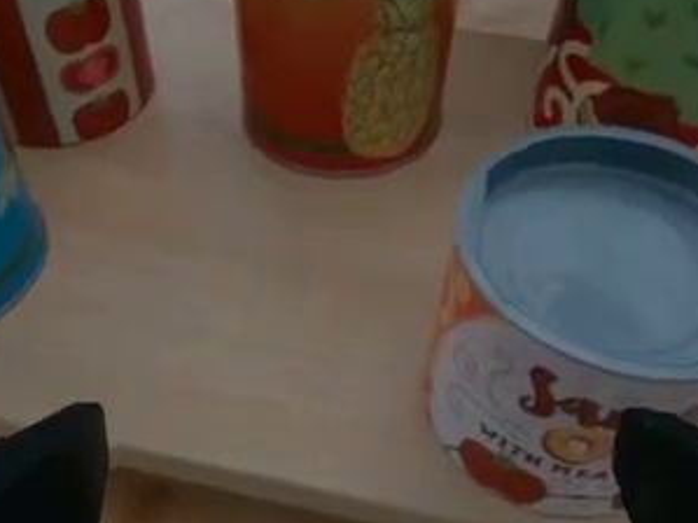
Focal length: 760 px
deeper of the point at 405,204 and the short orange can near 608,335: point at 405,204
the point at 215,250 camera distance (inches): 9
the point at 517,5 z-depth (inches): 16
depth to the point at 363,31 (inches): 8
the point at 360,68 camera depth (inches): 9
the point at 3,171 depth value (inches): 8
